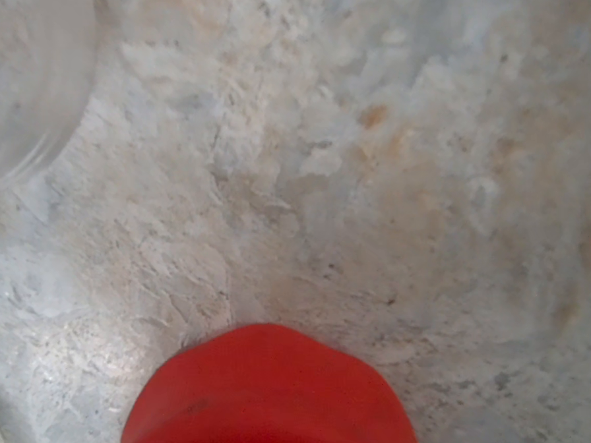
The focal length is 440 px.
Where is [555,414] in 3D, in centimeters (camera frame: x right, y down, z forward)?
(5.7, 4.0, 10.0)

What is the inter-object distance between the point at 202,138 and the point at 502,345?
0.077m

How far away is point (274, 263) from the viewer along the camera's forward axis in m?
0.097

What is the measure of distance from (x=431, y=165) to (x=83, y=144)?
74 millimetres

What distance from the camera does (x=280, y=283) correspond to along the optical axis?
9.8 cm

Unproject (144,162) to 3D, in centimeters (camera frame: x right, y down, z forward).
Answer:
(-3.3, -1.1, 9.5)

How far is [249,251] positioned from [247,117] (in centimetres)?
2.6

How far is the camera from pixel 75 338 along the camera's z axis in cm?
9.9

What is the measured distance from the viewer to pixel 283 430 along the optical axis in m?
0.068

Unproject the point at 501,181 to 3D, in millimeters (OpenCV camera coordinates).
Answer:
(41, -7, 95)

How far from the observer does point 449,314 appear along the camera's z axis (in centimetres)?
9.8

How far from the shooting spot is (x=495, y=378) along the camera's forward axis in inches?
3.92

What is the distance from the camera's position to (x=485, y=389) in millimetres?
100

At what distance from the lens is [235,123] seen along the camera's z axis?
0.310 feet

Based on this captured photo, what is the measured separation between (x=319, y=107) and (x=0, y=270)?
8.0cm

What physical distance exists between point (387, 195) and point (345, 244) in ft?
0.042

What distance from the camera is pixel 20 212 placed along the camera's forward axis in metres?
0.096

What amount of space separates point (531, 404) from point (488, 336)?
1.8 centimetres
